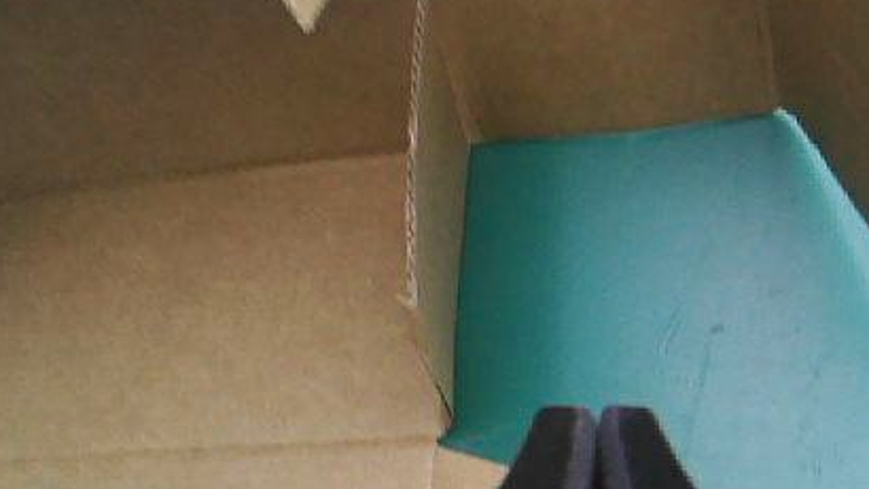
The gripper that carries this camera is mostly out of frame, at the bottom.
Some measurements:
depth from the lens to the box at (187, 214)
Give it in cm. It's about 34.8 cm away.
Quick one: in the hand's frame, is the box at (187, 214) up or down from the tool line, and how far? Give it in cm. The TCP, moving up or down in gripper coordinates to center on the box at (187, 214), needs to go 5.2 cm down.
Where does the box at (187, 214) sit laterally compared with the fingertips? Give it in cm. 13.3 cm left to line up with the box at (187, 214).
